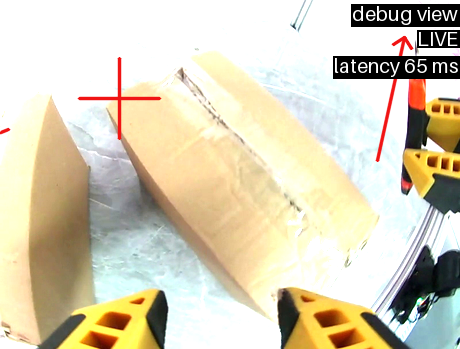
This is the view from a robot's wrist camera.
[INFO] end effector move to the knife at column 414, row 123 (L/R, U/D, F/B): right 13 centimetres, then up 6 centimetres, then forward 7 centimetres
